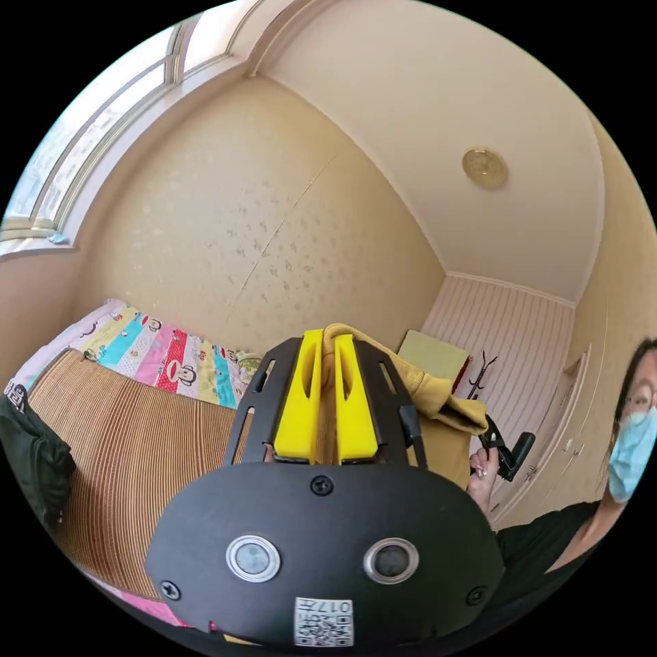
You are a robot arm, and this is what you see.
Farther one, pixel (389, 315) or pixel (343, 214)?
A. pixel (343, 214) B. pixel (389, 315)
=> B
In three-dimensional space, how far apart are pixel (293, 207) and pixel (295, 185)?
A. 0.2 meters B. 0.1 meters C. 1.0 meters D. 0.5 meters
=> A
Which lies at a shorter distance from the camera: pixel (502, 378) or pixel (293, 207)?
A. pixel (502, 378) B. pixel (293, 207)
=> B
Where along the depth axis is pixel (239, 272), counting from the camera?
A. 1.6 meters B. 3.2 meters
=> A
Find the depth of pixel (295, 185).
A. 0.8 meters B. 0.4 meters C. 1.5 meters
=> C
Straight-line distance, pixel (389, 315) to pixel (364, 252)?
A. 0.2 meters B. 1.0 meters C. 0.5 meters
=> B
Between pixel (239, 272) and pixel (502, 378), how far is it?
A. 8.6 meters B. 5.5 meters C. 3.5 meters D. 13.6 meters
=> C
